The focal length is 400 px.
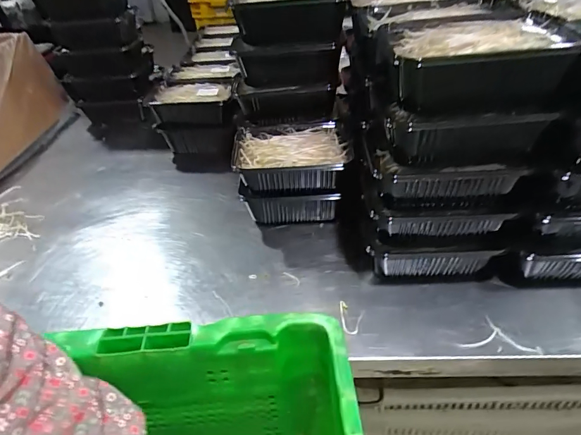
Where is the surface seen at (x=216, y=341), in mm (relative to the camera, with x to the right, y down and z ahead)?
(-74, 124, 401)

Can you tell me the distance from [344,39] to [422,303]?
403mm

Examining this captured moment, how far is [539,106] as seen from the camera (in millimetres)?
404

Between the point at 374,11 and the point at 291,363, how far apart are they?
0.480m

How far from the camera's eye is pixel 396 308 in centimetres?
52.5

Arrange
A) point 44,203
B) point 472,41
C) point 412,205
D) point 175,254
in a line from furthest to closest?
point 44,203 → point 175,254 → point 412,205 → point 472,41

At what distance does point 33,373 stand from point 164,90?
0.620 m

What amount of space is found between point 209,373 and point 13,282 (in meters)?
0.353

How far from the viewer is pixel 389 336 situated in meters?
0.492

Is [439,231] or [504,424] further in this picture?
[504,424]

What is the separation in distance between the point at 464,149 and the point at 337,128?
254 millimetres

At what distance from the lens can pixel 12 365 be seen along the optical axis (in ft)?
1.122

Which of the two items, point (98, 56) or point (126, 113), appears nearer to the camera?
point (98, 56)

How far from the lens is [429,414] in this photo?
73.5cm

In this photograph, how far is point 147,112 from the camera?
98.6 centimetres

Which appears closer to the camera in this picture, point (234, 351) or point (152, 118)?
point (234, 351)

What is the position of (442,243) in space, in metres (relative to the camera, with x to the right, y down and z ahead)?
(0.196, 0.034, 0.520)

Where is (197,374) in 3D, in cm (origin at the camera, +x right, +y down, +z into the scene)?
(-9.7, 16.5, 42.5)

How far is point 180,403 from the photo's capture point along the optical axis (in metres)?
0.458

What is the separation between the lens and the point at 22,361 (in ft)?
1.137

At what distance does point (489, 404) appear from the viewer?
73.5cm

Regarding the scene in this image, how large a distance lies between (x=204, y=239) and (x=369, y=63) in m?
0.372

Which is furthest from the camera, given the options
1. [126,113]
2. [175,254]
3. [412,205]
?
[126,113]
